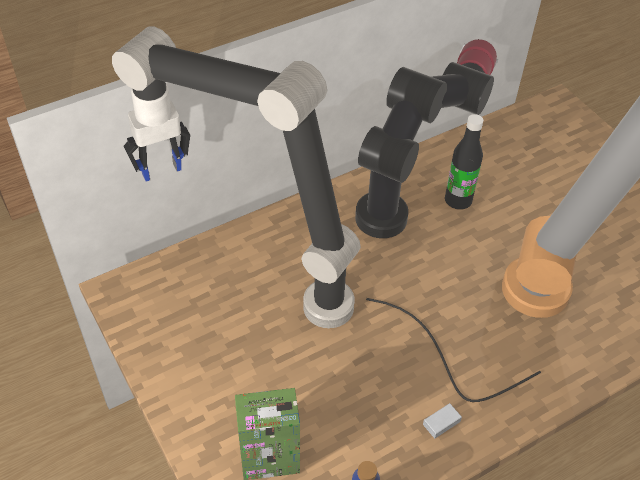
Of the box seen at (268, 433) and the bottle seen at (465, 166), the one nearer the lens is the box.
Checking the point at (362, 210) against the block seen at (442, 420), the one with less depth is the block seen at (442, 420).
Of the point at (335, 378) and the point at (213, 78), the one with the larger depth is the point at (335, 378).
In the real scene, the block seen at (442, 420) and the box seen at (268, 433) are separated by 0.3 m, point to point.
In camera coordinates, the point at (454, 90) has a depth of 1.7 m.
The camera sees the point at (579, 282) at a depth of 1.7 m.
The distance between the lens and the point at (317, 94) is 1.3 m.
